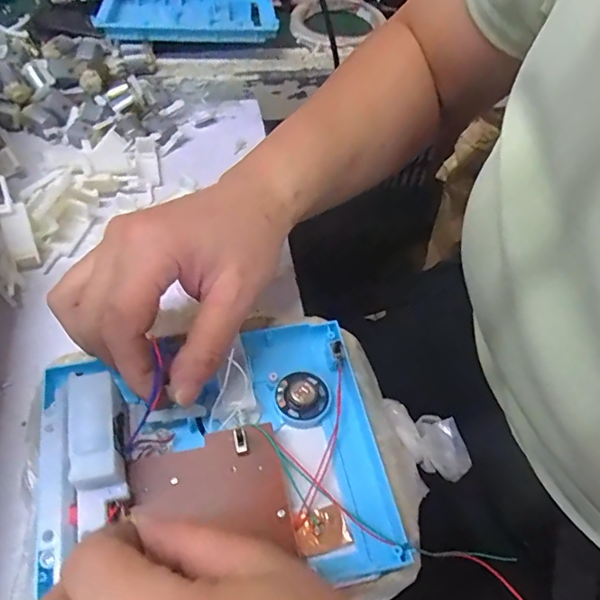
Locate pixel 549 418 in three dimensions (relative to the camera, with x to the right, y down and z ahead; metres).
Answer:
(0.122, 0.059, 0.250)

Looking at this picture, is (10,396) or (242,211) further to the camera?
(10,396)

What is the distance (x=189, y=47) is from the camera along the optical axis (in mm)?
476

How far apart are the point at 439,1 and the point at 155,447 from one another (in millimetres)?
336

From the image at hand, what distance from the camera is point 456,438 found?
25.1cm

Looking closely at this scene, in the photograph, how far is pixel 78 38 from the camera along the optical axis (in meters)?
0.472

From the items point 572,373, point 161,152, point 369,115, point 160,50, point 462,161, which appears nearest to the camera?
point 572,373

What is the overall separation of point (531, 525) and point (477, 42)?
31.7 cm

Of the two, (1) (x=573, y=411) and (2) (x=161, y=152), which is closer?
(1) (x=573, y=411)

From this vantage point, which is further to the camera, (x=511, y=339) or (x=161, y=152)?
(x=161, y=152)

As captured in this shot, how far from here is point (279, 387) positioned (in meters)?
0.269

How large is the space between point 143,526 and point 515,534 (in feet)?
0.785

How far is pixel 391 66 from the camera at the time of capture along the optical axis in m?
0.363

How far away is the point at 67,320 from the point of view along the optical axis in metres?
0.243

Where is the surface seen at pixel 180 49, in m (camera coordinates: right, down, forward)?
(-0.109, -0.225, 0.474)

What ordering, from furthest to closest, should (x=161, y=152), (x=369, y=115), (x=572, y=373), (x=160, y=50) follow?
1. (x=160, y=50)
2. (x=161, y=152)
3. (x=369, y=115)
4. (x=572, y=373)

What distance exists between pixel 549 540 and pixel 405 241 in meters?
0.672

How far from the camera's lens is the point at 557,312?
9.15 inches

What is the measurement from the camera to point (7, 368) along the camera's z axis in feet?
0.980

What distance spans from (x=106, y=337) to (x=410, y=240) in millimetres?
773

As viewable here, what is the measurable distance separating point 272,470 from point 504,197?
17.4cm

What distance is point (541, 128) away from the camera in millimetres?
233

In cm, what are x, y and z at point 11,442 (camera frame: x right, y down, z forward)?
(-16.4, 8.1, 27.3)
